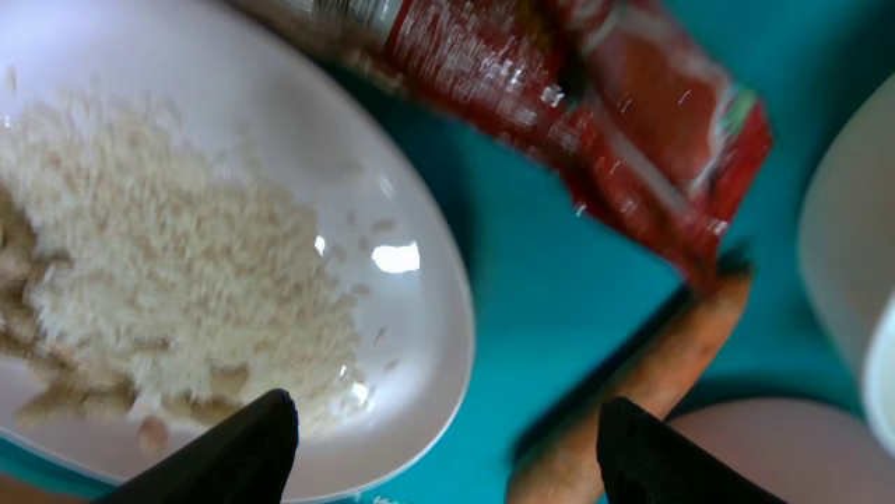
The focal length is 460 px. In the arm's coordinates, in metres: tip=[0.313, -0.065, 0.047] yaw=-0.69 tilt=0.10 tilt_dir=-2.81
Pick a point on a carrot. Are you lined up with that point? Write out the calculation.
Carrot: pixel (557, 473)
Where the gripper would land: (454, 292)
Offset right in the picture ~ 0.037 m
Offset up in the picture ~ -0.067 m
Picture right, in the arm's axes = (cos(yaw), sin(yaw)) = (cos(-0.69), sin(-0.69)) = (0.771, -0.637)
Picture up, in the arm's axes = (-sin(yaw), cos(yaw)) = (0.637, 0.771)
Move = offset right * picture right + offset up * picture up = 0.037 * (0.771, -0.637) + (-0.067) * (0.637, 0.771) = (-0.014, -0.075) m
Goal = tip + move = (0.313, -0.065) + (-0.014, -0.075) = (0.299, -0.140) m
Distance to move = sqrt((-0.014)**2 + (-0.075)**2) = 0.076 m
Lined up (within 0.02 m)? 0.076 >= 0.02, so no
